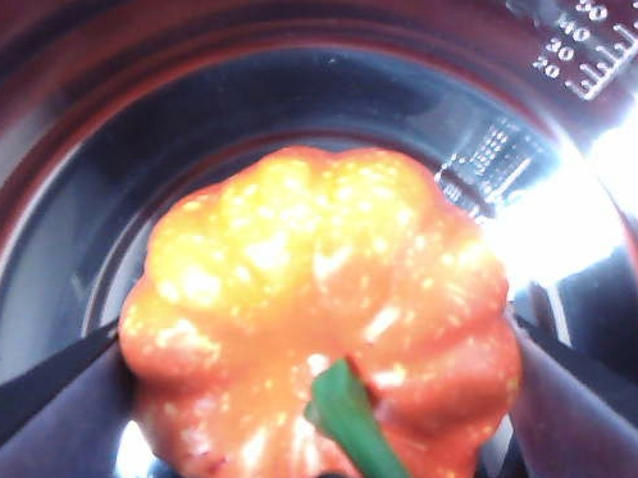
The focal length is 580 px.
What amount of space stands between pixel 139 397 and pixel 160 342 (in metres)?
0.02

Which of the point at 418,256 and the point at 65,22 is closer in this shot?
the point at 418,256

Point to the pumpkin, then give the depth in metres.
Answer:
(318, 323), 0.108 metres

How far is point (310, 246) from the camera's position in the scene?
107 millimetres

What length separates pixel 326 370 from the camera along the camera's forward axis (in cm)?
10.5

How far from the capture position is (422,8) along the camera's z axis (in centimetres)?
15.2

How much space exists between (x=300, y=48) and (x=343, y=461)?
115 mm

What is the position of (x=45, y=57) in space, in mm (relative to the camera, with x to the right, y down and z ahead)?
(-66, -44, 138)

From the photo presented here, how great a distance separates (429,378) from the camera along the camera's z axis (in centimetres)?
10.9

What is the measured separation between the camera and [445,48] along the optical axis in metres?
0.16

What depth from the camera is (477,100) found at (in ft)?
0.56

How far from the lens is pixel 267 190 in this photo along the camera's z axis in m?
0.11

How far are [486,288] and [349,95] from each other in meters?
0.09

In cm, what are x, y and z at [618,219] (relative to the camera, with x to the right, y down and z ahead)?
(8.0, -0.5, 15.6)

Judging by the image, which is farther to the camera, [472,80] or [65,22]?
[472,80]

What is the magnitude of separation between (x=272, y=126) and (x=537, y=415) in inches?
4.40

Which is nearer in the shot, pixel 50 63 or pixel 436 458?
pixel 436 458

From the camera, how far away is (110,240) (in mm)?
177
